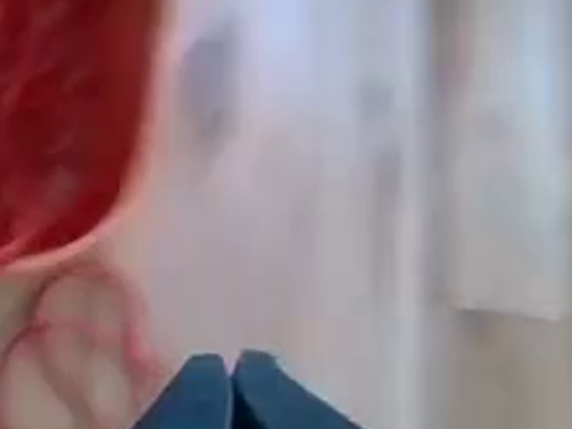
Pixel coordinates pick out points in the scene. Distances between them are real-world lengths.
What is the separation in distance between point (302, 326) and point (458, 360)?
4.4 centimetres

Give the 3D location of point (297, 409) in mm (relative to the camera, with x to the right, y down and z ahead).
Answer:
(1, 20, 87)

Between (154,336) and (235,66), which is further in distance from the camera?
(235,66)

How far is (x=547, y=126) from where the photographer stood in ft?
0.88

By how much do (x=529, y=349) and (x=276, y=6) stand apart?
121mm

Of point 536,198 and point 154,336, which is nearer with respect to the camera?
point 154,336

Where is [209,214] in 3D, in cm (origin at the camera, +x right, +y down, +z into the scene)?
(-2.2, 0.0, 23.1)

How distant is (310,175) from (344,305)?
1.48 inches

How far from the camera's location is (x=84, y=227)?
0.17m

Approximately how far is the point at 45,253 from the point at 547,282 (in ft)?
0.50

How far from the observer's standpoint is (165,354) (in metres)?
0.22

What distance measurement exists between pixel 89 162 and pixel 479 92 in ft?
0.39

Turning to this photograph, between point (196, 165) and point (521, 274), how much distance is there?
3.82 inches

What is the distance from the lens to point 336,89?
0.25 meters

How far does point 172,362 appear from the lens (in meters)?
0.22

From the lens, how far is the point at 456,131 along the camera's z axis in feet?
0.85

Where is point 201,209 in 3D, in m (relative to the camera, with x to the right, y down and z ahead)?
(-0.024, -0.001, 0.231)

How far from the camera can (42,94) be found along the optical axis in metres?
0.22

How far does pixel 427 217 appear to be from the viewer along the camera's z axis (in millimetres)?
249

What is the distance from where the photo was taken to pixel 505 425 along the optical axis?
23.8cm
